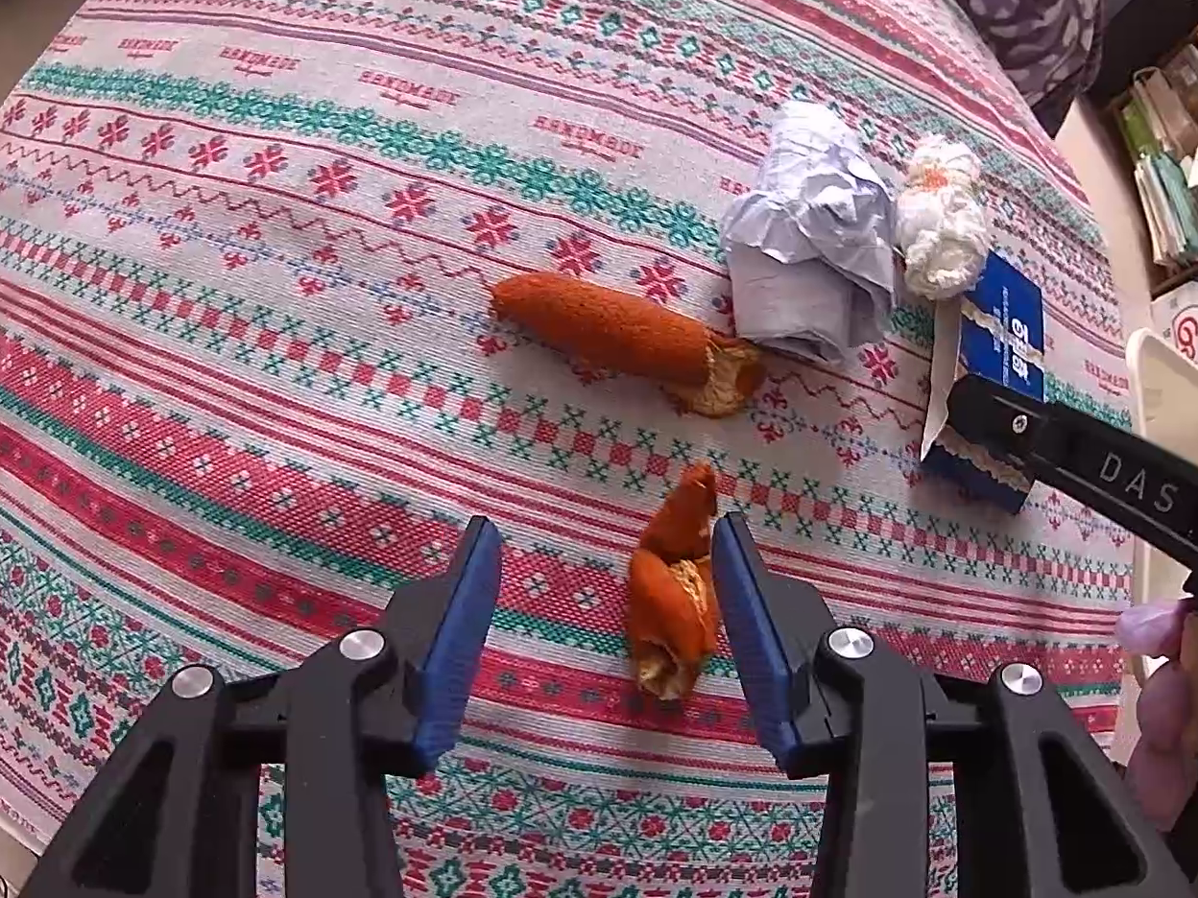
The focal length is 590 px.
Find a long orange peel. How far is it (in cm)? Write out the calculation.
Pixel: (618, 335)
Opposite edges: (501, 281), (752, 392)
Apparent span = sqrt((752 - 501)**2 + (392 - 281)**2) = 274 px
Physical span ~ 8.1 cm
Depth = focal length * physical span / apparent span = 590 * 8.1 / 274 = 17.4 cm
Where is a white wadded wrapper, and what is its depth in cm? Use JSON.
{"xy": [940, 220], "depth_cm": 18.1}
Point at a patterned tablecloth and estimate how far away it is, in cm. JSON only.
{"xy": [253, 251], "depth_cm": 16.1}
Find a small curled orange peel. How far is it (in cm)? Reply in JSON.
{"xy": [675, 597], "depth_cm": 13.9}
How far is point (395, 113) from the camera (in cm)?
18.6
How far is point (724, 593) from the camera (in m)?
0.110
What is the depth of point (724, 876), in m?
0.135
